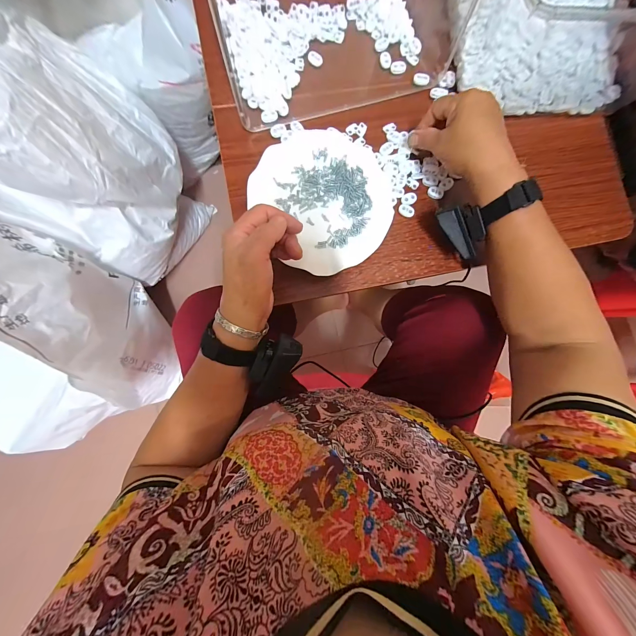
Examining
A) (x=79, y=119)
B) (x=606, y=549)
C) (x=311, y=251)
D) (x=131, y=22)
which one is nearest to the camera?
(x=606, y=549)

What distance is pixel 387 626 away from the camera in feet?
0.467

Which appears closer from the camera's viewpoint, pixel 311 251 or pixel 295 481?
pixel 295 481

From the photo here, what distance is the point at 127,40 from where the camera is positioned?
541mm

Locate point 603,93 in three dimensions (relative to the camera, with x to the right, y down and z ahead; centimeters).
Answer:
(42.5, -33.4, 39.8)

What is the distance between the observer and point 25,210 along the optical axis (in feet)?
1.606

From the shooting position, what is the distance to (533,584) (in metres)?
0.136

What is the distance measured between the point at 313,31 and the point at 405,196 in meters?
0.268

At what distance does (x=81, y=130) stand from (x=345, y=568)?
25.69 inches

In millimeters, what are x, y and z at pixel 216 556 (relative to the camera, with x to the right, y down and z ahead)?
(-61, 144, 161)

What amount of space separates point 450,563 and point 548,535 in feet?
0.193

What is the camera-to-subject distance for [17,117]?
1.162ft

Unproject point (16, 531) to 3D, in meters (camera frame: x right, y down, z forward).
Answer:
(-0.988, 0.698, 0.875)

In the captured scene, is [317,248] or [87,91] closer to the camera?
[317,248]

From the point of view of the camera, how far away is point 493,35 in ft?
1.190

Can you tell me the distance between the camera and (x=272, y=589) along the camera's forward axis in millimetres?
148

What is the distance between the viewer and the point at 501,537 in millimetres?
160

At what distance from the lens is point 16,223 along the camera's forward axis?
1.582 feet

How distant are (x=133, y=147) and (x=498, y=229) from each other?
24.78 inches

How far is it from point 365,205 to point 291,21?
278mm

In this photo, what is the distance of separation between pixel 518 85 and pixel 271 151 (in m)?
0.365

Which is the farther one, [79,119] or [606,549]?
[79,119]

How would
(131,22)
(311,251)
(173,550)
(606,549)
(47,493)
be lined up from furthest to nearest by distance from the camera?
(47,493)
(131,22)
(311,251)
(173,550)
(606,549)
